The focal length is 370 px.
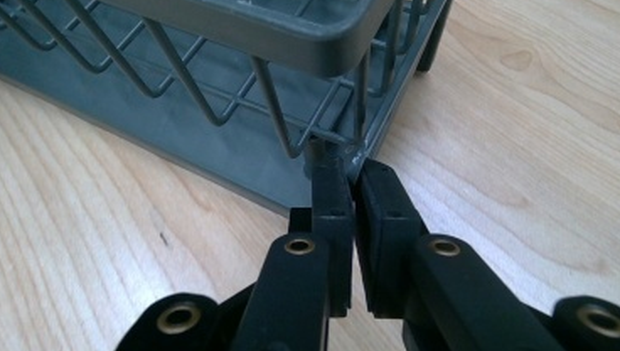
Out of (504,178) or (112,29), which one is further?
(112,29)

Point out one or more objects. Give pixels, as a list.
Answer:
- bottom corner wire (359, 118)

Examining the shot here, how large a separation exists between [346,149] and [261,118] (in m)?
0.047

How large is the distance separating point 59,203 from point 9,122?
61mm

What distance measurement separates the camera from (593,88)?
160 millimetres

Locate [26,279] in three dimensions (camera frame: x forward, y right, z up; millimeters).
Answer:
(149, -114, -42)

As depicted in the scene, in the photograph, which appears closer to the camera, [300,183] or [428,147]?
[300,183]

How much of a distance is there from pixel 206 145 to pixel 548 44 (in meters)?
0.166

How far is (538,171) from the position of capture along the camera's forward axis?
14.7 cm

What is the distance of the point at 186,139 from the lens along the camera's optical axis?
15.2cm

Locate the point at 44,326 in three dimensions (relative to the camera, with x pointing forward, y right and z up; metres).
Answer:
(0.140, -0.101, -0.057)

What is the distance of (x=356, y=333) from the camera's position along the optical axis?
0.128 metres

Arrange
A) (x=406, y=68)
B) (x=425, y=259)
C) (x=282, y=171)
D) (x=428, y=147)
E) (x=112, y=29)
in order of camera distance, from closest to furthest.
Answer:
(x=425, y=259)
(x=406, y=68)
(x=282, y=171)
(x=428, y=147)
(x=112, y=29)

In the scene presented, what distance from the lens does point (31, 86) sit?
17.6 cm

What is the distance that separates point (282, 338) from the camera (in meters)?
0.051

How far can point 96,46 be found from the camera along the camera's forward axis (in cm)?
17.6

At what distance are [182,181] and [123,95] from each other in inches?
1.93

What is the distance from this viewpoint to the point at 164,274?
0.144 metres
